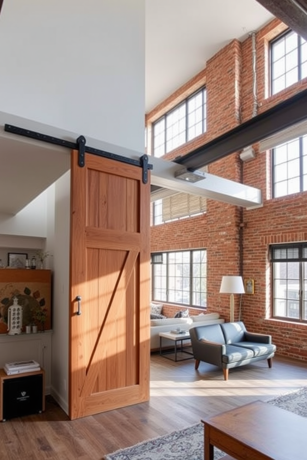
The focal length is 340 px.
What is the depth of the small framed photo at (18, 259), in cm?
639.8
